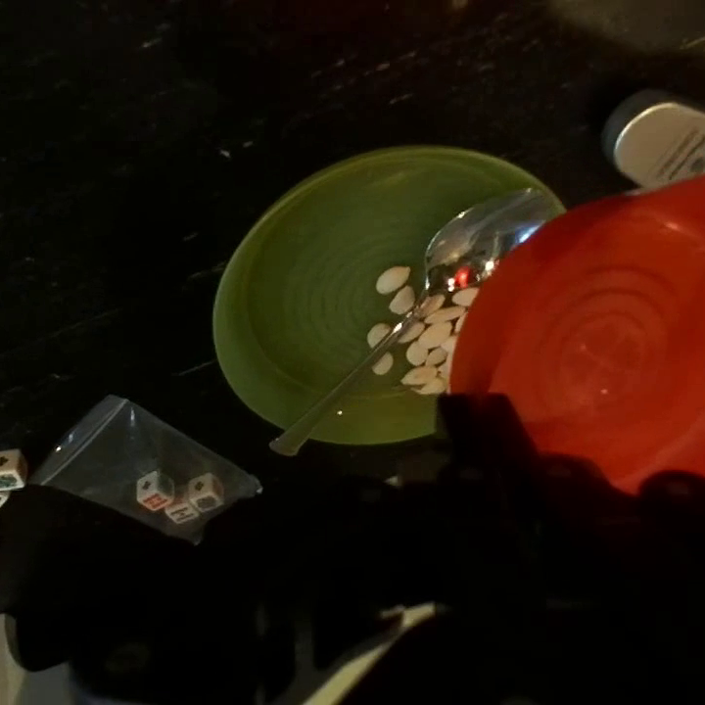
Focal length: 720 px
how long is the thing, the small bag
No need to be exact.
Around 5 inches long.

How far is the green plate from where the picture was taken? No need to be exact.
Depth: 13 inches.

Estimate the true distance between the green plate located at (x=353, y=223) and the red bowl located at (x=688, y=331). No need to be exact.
Looks like 7 inches.

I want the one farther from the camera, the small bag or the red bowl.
The small bag lies farther out.

